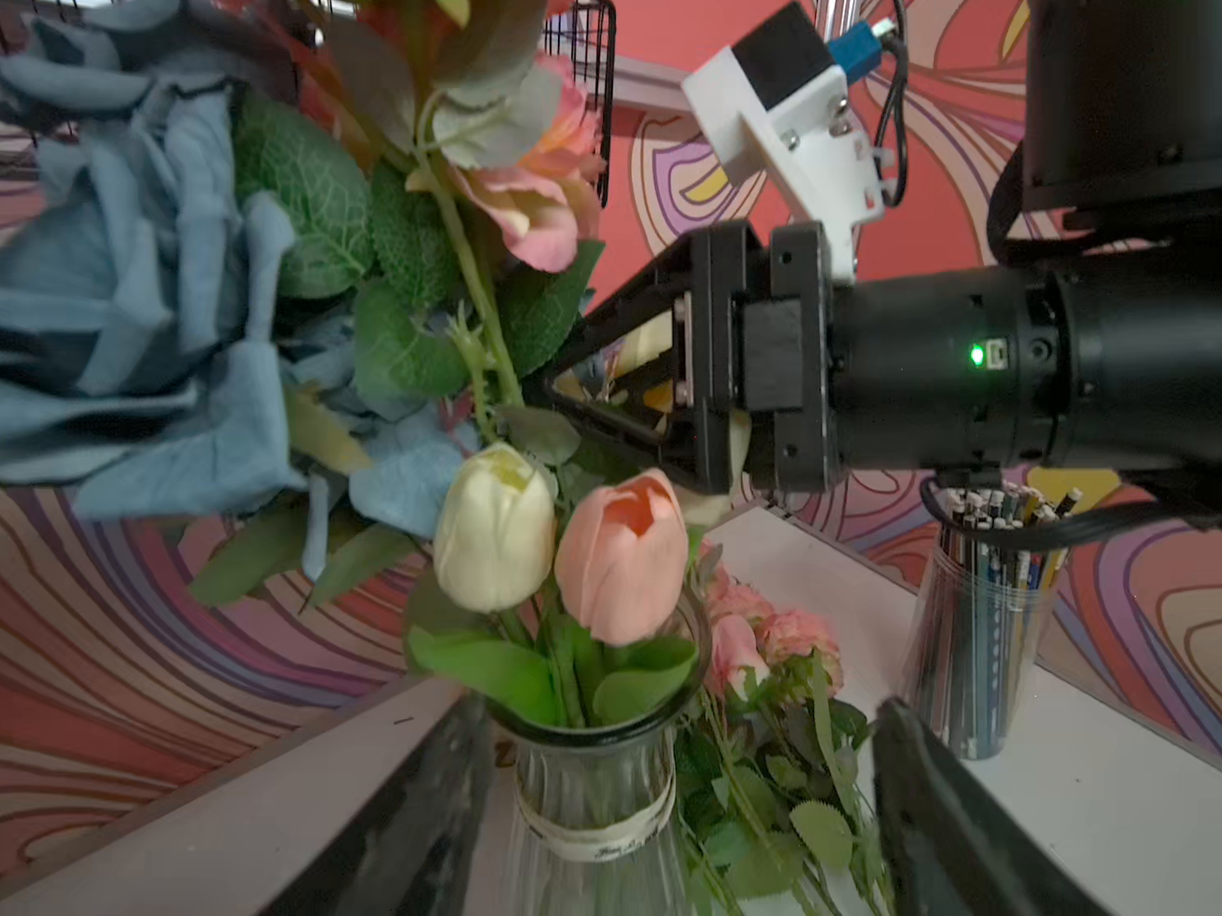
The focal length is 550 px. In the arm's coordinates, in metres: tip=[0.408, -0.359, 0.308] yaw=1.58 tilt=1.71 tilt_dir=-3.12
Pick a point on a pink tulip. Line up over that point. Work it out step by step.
Pink tulip: pixel (624, 540)
Spot straight below the gripper: below the picture
Gap right in the picture ~ -0.013 m
Gap up in the picture ~ 0.044 m
Picture right, in the arm's axes = (cos(yaw), sin(yaw)) = (cos(1.58), sin(1.58)) = (-0.009, 1.000)
Picture up, in the arm's axes = (-sin(yaw), cos(yaw)) = (-1.000, -0.009)
Move = gap right * picture right + gap up * picture up = -0.013 * (-0.009, 1.000) + 0.044 * (-1.000, -0.009) = (-0.044, -0.013) m
Goal = tip + move = (0.408, -0.359) + (-0.044, -0.013) = (0.364, -0.372) m
Distance to move = sqrt((-0.044)**2 + (-0.013)**2) = 0.046 m
Lined up before the move (within 0.02 m)? 0.046 >= 0.02, so no
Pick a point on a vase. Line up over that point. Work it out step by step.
Vase: pixel (597, 845)
Spot straight below the gripper: below the picture
Gap right in the picture ~ -0.022 m
Gap up in the picture ~ 0.087 m
Picture right, in the arm's axes = (cos(yaw), sin(yaw)) = (cos(1.58), sin(1.58)) = (-0.009, 1.000)
Picture up, in the arm's axes = (-sin(yaw), cos(yaw)) = (-1.000, -0.009)
Move = gap right * picture right + gap up * picture up = -0.022 * (-0.009, 1.000) + 0.087 * (-1.000, -0.009) = (-0.087, -0.023) m
Goal = tip + move = (0.408, -0.359) + (-0.087, -0.023) = (0.321, -0.382) m
Distance to move = sqrt((-0.087)**2 + (-0.023)**2) = 0.090 m
Lined up before the move (within 0.02 m)? 0.090 >= 0.02, so no
